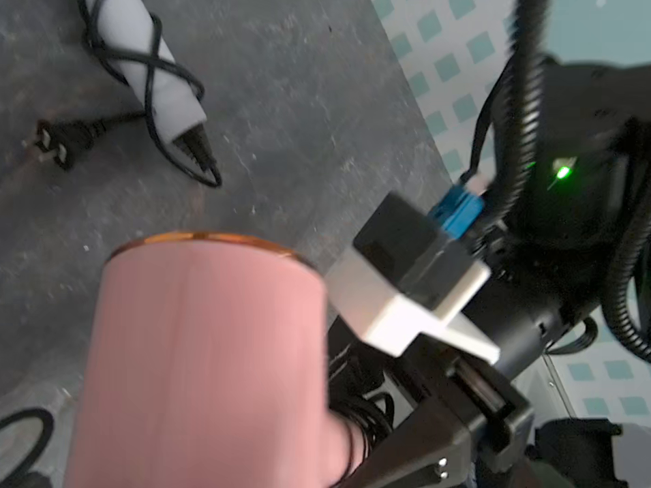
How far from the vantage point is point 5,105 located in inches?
9.82

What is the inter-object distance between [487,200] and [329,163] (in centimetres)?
31.8

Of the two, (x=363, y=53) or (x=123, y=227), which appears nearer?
(x=123, y=227)

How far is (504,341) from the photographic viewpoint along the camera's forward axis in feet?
0.741

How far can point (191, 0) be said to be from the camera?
385 mm

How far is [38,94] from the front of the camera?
26.6cm

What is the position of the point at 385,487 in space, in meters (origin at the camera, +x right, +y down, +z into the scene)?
(0.024, 0.095, 0.195)

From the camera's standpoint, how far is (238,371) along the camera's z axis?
0.106m

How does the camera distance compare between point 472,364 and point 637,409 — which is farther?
point 637,409

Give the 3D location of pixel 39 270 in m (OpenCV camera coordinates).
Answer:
(-0.162, 0.014, 0.243)

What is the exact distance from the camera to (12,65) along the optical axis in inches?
10.16

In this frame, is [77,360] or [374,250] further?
[77,360]

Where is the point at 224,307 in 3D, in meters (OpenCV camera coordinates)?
(-0.025, 0.014, 0.110)

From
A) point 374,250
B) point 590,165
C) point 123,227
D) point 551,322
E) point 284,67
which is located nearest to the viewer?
point 374,250

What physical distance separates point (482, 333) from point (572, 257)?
0.053 m

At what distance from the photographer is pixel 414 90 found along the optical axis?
2.331ft

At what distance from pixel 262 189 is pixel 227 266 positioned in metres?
0.285

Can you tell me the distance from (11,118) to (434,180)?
1.671ft

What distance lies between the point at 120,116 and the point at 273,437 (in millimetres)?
263

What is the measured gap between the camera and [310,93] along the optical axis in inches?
18.89

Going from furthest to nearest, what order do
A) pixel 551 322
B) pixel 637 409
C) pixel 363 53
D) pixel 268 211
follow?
pixel 637 409 > pixel 363 53 > pixel 268 211 > pixel 551 322

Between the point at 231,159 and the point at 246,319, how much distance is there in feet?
0.922

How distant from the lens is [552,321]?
0.239 meters
